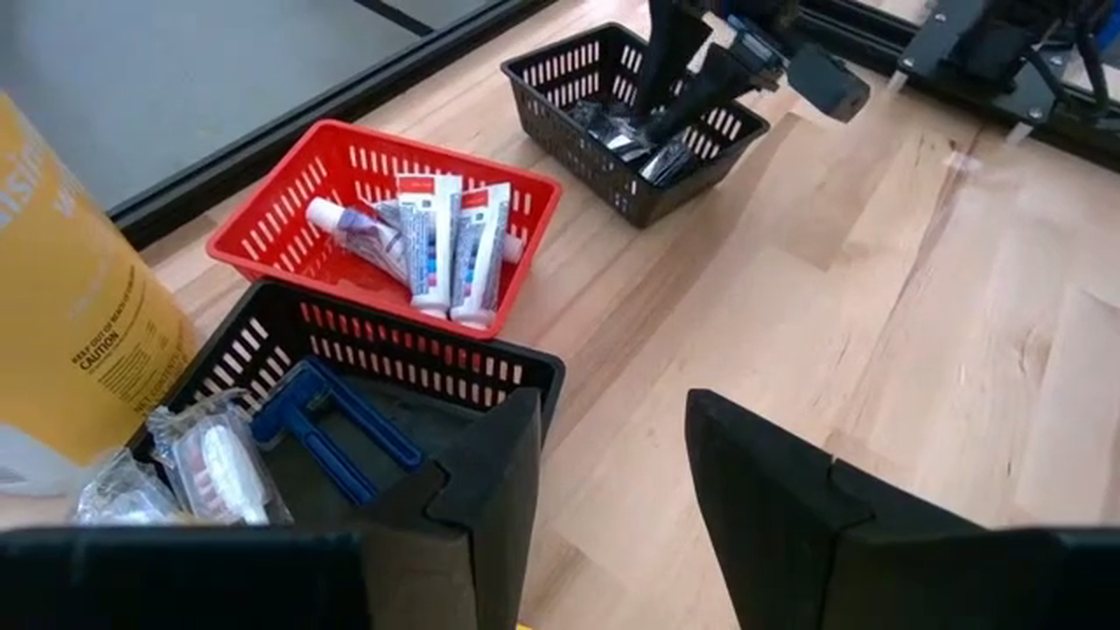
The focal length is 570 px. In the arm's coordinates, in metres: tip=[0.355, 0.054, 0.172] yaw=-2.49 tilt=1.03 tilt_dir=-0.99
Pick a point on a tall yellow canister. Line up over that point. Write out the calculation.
Tall yellow canister: at (72, 300)
Spot straight below the gripper: (542, 615)
Offset right in the image ≈ -0.181 m
Offset up in the image ≈ 0.079 m
Image right, in the arm's axes = (cos(yaw), sin(yaw)) = (cos(-2.49), sin(-2.49)) = (-0.795, -0.606)
Image up, in the arm's axes = (-sin(yaw), cos(yaw)) = (0.606, -0.795)
Move = offset right * image right + offset up * image up = -0.181 * (-0.795, -0.606) + 0.079 * (0.606, -0.795) = (0.192, 0.047) m
New position = tip + move = (0.355, 0.054) + (0.192, 0.047) = (0.547, 0.101) m
Length of the move = sqrt(0.192^2 + 0.047^2) = 0.198 m
Lined up to begin with (within 0.02 m)? 0.198 >= 0.02, so no
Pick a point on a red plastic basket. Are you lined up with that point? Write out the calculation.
Red plastic basket: at (287, 193)
Spot straight below the gripper: (542, 615)
Offset right in the image ≈ -0.154 m
Offset up in the image ≈ 0.200 m
Image right, in the arm's axes = (cos(yaw), sin(yaw)) = (cos(-2.49), sin(-2.49)) = (-0.795, -0.606)
Image up, in the arm's axes = (-sin(yaw), cos(yaw)) = (0.606, -0.795)
Move = offset right * image right + offset up * image up = -0.154 * (-0.795, -0.606) + 0.200 * (0.606, -0.795) = (0.244, -0.066) m
New position = tip + move = (0.355, 0.054) + (0.244, -0.066) = (0.599, -0.012) m
Length of the move = sqrt(0.244^2 + (-0.066)^2) = 0.253 m
Lined up (within 0.02 m)? 0.253 >= 0.02, so no
